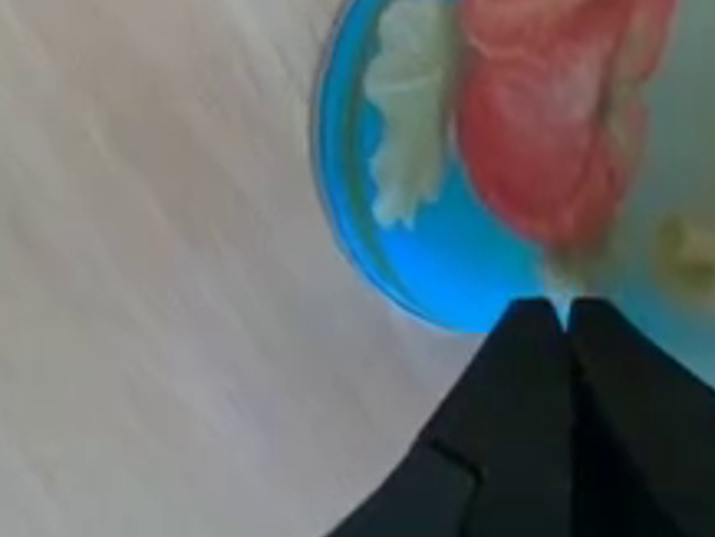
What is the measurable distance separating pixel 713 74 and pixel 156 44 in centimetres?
7.5

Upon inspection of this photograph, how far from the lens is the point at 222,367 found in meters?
0.157

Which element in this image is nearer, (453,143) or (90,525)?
(453,143)

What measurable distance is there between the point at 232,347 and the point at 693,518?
0.329ft

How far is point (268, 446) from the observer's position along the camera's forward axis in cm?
16.3

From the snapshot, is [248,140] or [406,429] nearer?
[248,140]

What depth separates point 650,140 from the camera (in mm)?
106

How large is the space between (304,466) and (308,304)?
25mm

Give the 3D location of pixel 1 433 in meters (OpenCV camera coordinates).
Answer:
(-0.045, 0.021, 0.144)

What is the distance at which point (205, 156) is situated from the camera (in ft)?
0.490

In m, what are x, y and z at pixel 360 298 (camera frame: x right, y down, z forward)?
(0.001, 0.004, 0.166)

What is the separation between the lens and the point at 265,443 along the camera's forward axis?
0.163 meters

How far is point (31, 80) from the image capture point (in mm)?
136

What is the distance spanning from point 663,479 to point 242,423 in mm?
98

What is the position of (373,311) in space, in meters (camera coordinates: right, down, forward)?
(0.003, 0.006, 0.168)

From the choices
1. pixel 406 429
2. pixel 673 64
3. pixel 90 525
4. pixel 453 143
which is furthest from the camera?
pixel 406 429

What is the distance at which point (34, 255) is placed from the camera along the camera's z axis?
0.141 meters

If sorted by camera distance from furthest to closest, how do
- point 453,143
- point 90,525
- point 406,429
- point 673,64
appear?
point 406,429 > point 90,525 > point 453,143 > point 673,64

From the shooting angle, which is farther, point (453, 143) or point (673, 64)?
point (453, 143)

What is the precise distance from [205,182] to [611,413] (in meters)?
0.084

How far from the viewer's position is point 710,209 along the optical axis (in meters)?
0.100

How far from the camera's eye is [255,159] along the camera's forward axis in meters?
0.153

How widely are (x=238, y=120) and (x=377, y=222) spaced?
0.079ft
